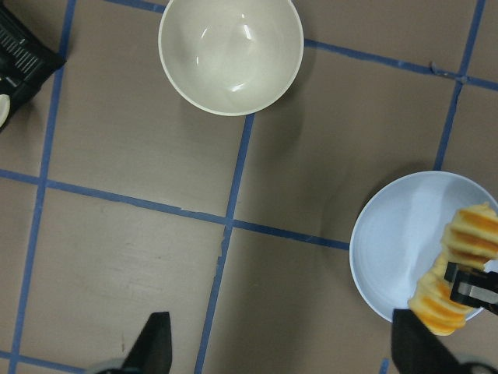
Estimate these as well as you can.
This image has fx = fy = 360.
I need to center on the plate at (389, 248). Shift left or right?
right

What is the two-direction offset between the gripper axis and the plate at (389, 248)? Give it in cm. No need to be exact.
16cm right, 5cm down

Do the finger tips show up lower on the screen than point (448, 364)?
no

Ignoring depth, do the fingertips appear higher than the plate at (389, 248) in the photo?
no

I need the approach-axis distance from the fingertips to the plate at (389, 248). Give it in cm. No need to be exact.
around 30cm

